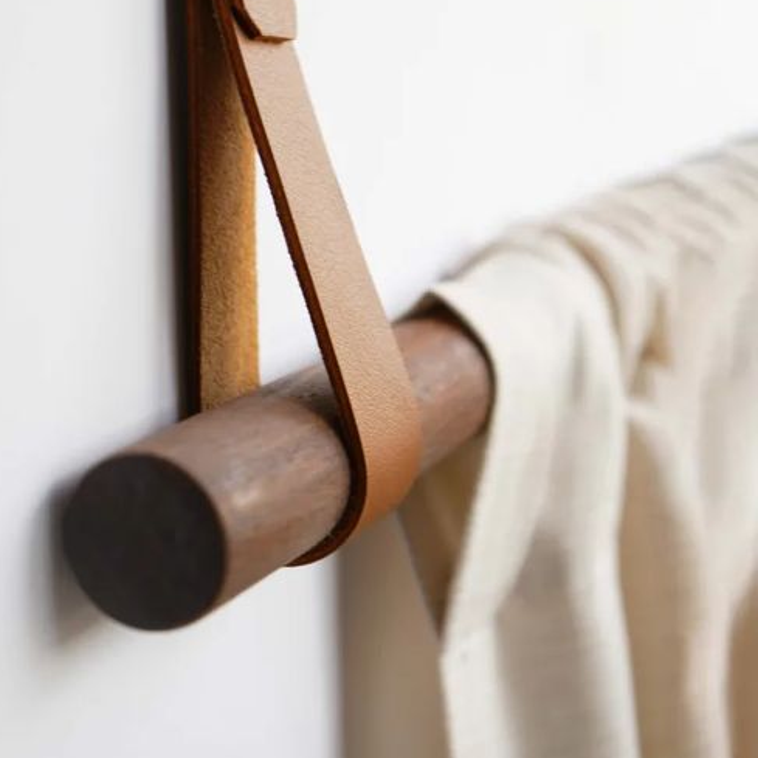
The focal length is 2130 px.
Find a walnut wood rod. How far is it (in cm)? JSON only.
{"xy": [247, 484], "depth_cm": 35.4}
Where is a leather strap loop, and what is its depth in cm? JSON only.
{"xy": [293, 168], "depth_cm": 38.3}
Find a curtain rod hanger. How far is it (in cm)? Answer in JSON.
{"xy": [315, 417], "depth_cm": 38.5}
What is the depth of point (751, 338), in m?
0.51
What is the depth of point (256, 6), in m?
0.38
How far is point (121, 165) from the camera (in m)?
0.38
